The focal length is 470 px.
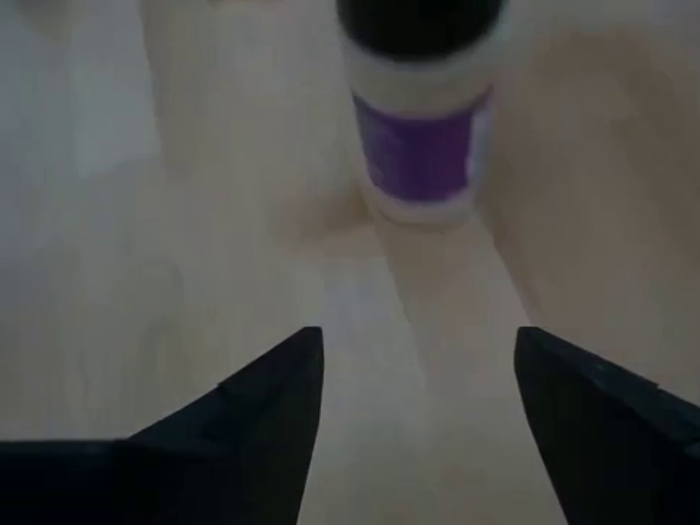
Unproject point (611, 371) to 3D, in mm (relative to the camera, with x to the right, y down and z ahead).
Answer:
(45, 19, 78)

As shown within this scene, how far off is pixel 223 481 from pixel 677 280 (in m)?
0.186

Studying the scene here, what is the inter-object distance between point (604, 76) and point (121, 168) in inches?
9.31

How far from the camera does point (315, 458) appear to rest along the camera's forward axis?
0.170m

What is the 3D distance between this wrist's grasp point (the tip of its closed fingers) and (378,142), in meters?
0.067

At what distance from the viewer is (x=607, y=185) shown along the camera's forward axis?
0.639 feet

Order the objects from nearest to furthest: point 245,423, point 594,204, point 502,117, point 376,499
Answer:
point 245,423, point 376,499, point 594,204, point 502,117

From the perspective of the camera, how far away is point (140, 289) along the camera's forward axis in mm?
208

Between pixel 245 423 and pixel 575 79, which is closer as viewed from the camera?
pixel 245 423

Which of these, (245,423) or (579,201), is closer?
(245,423)

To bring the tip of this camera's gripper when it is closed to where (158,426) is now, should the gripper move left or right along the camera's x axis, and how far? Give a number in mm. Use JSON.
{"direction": "left", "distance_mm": 42}

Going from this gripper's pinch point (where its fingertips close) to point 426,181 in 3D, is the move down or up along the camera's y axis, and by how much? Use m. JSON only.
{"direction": "up", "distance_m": 0.046}

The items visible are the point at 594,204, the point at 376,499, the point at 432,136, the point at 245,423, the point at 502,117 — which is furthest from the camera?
the point at 502,117

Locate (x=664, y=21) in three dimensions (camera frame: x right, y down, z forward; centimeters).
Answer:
(15.6, -12.0, 22.5)

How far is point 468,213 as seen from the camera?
0.653ft

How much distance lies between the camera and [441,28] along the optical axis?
0.107 metres

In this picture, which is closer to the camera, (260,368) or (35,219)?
(260,368)

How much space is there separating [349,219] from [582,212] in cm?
9.8

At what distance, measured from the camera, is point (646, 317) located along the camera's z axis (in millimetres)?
171

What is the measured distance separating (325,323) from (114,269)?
100 mm

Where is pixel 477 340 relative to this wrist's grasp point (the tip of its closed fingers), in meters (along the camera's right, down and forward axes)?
(0.032, 0.011, 0.070)

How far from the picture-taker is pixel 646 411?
2.50 inches

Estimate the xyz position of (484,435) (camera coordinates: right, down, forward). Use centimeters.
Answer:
(4.8, 6.1, 16.4)

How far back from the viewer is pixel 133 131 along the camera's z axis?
9.64 inches

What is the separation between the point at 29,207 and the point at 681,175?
0.298 meters

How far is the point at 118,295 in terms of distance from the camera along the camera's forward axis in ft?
0.685

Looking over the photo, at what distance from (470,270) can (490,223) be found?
23 millimetres
